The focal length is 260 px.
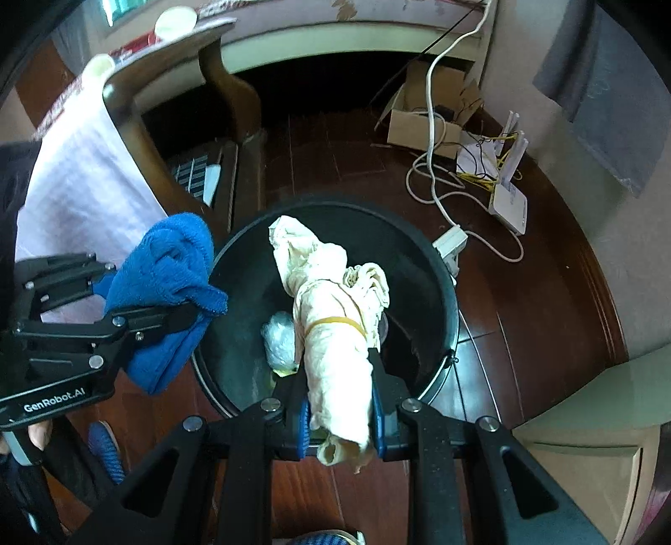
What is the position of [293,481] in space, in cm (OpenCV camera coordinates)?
(-7.6, 32.6, 34.6)

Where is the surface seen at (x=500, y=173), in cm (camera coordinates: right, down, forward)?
(42.5, -30.5, 52.7)

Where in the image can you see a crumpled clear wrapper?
(279, 340)

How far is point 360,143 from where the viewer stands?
0.663 meters

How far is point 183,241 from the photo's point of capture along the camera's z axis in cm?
11.9

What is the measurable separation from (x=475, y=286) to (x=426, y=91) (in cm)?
37.4

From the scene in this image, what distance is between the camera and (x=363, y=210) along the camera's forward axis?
0.247 m

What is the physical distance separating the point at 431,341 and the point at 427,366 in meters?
0.027

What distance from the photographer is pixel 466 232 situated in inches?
20.09

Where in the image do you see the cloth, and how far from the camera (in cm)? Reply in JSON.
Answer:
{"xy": [168, 294], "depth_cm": 10.1}

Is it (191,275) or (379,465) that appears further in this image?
(379,465)

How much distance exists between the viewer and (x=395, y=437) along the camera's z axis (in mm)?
65

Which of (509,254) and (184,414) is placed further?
(509,254)

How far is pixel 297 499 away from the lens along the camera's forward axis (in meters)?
0.330

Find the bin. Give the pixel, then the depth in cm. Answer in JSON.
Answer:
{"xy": [420, 252], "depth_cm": 22.6}

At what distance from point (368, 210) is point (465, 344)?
0.326 meters

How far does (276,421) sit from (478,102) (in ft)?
2.487

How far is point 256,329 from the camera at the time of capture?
341 mm

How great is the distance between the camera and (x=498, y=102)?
55.0 centimetres

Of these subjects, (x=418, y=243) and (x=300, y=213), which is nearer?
(x=418, y=243)
